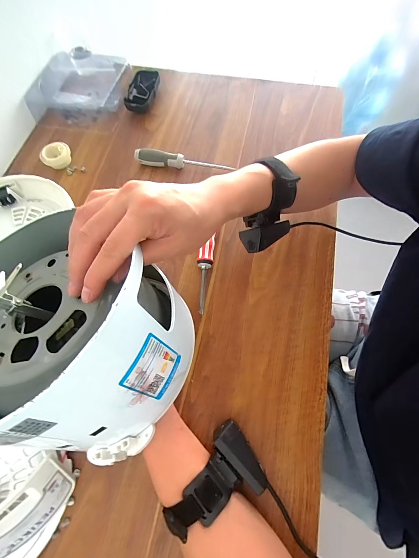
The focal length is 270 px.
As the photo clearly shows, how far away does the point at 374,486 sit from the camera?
0.369 meters

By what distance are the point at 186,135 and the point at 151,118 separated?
0.301ft

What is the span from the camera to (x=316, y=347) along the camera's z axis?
14.26 inches

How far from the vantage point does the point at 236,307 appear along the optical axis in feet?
1.267

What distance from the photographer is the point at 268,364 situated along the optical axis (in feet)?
1.167

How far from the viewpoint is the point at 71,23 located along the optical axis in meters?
0.584

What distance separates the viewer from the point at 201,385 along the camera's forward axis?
348 mm

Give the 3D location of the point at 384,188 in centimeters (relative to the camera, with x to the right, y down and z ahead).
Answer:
(20.5, -10.6, 31.5)

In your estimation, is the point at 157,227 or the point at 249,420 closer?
the point at 157,227

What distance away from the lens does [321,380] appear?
0.348 metres

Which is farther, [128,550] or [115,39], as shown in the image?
[115,39]

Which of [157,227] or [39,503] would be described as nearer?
[157,227]

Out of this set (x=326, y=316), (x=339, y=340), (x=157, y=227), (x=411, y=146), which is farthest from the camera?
(x=339, y=340)

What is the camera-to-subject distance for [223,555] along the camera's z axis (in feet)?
0.783

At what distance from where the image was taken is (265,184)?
0.917ft

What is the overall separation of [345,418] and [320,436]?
11.3 cm

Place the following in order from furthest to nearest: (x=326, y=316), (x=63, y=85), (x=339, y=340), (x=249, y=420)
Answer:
(x=63, y=85)
(x=339, y=340)
(x=326, y=316)
(x=249, y=420)

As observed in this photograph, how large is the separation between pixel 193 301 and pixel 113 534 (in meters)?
0.280

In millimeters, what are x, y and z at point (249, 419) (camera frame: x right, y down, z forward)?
(50, 175, 332)

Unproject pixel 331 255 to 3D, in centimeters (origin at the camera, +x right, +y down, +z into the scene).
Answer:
(18.8, -3.6, 41.5)

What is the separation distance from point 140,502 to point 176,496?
0.085 metres

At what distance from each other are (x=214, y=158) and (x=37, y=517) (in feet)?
1.878

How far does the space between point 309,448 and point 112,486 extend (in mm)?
236
